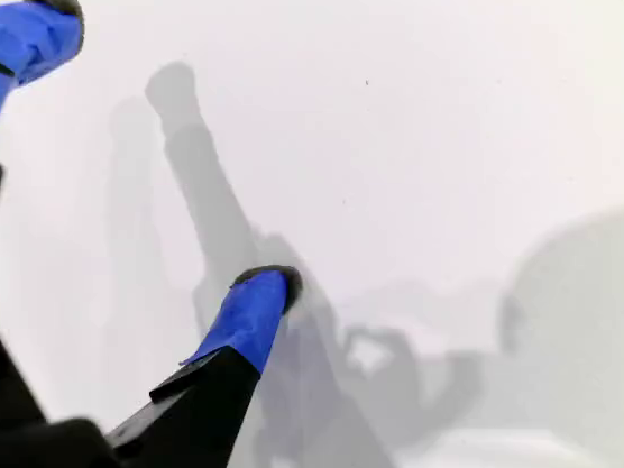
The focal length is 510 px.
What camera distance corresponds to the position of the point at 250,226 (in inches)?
5.03

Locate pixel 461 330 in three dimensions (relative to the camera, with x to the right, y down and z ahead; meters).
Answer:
(0.032, 0.021, 0.109)

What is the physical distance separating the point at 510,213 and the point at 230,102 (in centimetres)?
6.9

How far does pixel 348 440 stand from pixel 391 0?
4.03 inches

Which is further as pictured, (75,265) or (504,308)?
(75,265)

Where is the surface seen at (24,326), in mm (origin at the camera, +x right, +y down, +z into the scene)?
(-102, 33, 183)

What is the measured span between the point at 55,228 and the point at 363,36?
11.6cm

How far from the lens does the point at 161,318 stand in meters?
0.150

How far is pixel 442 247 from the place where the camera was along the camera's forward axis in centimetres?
10.7

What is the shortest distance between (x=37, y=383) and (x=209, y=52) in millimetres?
138

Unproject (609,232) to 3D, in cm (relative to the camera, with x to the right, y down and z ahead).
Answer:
(5.5, 0.0, 9.3)

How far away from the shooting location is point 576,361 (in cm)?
10.0

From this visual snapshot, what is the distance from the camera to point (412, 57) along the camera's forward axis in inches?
4.00

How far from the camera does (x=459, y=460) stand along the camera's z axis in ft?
0.381

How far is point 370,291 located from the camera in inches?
4.58

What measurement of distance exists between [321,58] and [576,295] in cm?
7.1

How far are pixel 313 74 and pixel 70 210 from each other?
0.305 feet

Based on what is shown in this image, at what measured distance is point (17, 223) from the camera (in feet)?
0.567

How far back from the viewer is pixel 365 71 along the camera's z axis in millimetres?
106

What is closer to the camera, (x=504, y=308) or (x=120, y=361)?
(x=504, y=308)
